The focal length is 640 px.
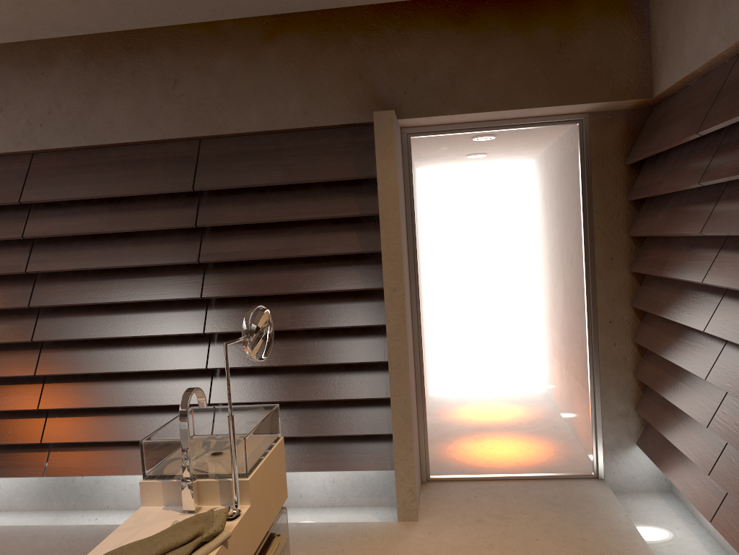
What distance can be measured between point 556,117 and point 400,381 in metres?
1.64

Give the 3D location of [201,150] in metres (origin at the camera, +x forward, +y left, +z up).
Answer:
(3.46, 0.91, 0.68)

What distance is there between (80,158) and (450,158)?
2052mm

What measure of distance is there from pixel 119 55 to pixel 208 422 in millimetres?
2162

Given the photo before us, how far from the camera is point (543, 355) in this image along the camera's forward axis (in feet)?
11.7

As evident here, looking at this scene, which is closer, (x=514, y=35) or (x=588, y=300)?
(x=514, y=35)

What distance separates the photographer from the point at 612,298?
11.4 feet

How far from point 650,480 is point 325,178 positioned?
2.40 metres

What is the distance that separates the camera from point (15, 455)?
362 centimetres

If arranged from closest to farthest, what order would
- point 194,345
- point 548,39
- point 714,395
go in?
point 714,395, point 548,39, point 194,345

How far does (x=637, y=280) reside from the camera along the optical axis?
3442mm

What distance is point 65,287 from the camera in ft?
11.5

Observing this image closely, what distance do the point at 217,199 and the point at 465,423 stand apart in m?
1.85

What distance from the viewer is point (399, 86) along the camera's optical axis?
3.28m

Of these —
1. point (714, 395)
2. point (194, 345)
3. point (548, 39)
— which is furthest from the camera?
point (194, 345)

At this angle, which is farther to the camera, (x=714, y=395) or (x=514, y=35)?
(x=514, y=35)

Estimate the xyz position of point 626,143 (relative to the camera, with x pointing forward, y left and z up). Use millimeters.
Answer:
(3407, -1369, 713)

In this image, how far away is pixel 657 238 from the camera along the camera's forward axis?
3236 millimetres

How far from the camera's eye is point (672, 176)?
280 centimetres

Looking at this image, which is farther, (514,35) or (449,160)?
(449,160)

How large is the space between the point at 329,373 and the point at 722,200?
6.55 ft

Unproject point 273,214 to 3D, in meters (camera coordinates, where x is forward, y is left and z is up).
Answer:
(3.33, 0.50, 0.33)

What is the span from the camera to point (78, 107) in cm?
348
